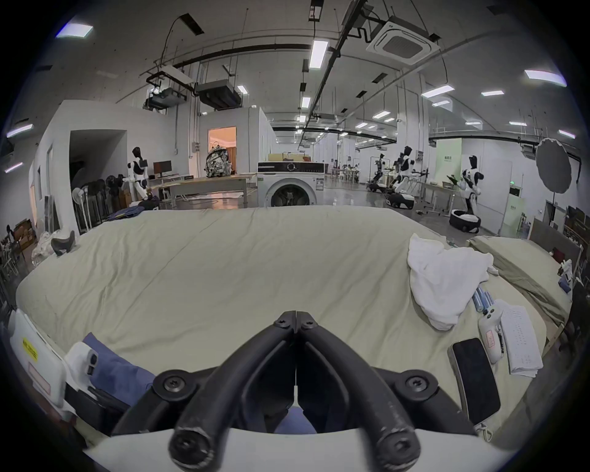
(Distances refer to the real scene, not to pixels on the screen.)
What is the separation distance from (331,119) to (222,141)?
4815 mm

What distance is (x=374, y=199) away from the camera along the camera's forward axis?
4.868 meters

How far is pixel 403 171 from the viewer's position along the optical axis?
3531mm

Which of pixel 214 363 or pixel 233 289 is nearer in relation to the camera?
pixel 214 363

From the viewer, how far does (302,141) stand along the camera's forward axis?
6.917 metres

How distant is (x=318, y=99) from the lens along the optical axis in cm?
540.4

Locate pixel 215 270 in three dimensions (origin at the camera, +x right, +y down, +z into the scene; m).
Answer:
(-0.197, 0.085, 0.401)

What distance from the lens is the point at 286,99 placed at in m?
6.513

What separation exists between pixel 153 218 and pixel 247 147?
583.0 centimetres

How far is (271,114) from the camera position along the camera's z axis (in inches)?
271.19

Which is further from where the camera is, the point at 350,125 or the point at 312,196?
the point at 350,125

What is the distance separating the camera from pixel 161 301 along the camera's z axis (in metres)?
0.283

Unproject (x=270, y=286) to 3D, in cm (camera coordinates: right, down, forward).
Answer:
(-5.2, 10.6, 36.0)

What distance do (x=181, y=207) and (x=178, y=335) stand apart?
4882 mm

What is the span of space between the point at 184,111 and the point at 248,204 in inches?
233.40

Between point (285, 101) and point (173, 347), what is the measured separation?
356.11 inches

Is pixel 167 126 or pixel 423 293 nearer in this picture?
pixel 423 293

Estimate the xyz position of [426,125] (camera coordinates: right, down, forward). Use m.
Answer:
(4.946, -4.133, 4.419)

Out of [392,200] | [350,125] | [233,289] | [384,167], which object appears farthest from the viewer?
[350,125]

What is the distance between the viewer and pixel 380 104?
5.616 meters

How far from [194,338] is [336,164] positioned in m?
7.758

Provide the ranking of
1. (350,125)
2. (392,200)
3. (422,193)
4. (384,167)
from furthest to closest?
(350,125), (384,167), (422,193), (392,200)

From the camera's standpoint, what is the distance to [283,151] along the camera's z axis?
726.2 centimetres
